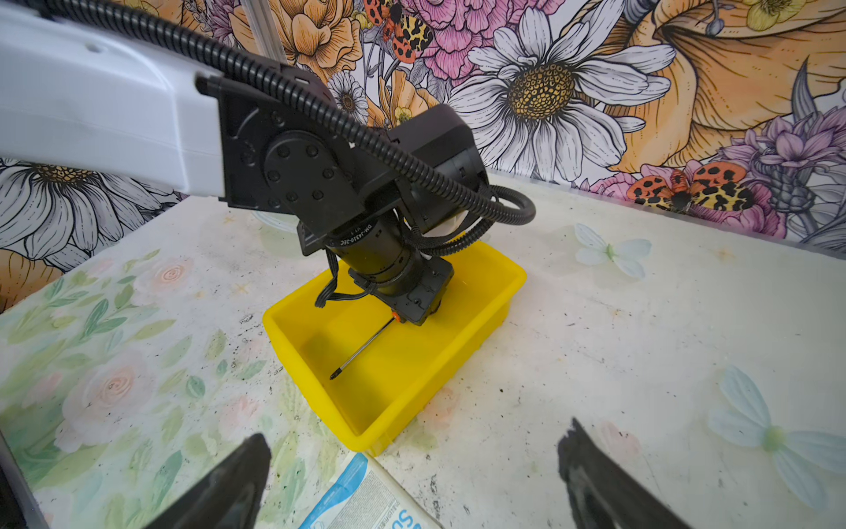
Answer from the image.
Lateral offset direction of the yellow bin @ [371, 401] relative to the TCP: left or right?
left
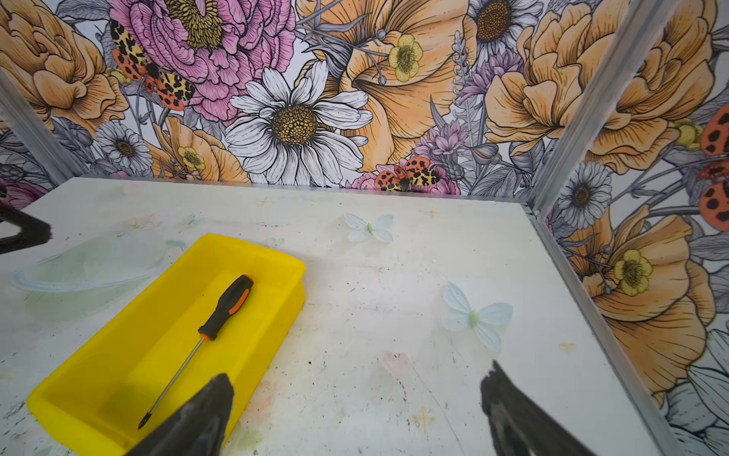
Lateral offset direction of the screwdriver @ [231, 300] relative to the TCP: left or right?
left
